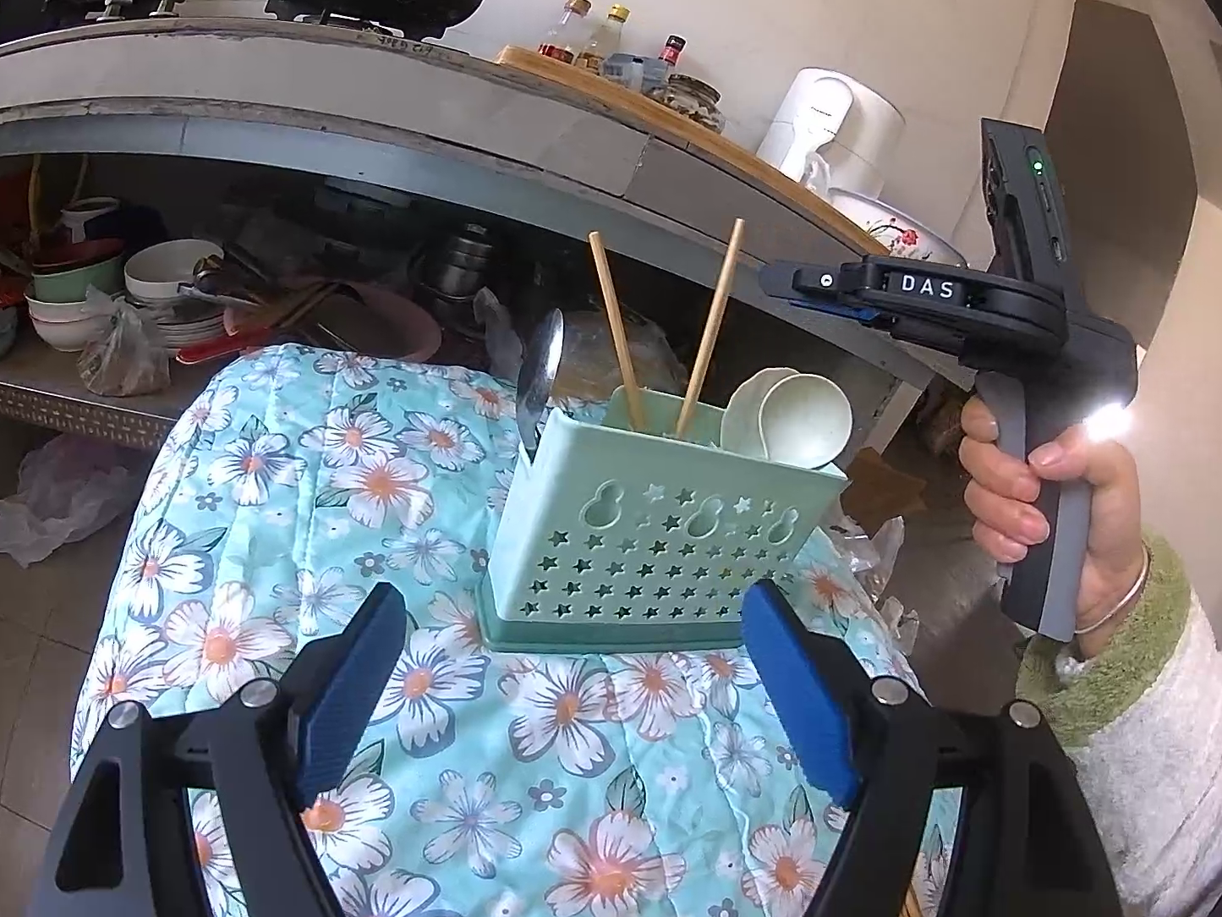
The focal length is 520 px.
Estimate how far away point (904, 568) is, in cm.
179.3
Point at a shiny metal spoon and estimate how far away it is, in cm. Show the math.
Location: (537, 373)
Opposite edges: (520, 437), (554, 309)
Size in the image = sqrt((554 - 520)^2 + (437 - 309)^2) = 132 px
True size: about 6.7 cm
Depth = focal length * true size / size in the image = 520 * 6.7 / 132 = 26.4 cm
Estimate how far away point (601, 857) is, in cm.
18.9
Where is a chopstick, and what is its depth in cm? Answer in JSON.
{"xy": [598, 247], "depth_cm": 25.9}
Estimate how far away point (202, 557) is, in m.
0.23
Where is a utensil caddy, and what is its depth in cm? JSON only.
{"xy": [631, 541], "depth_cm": 26.1}
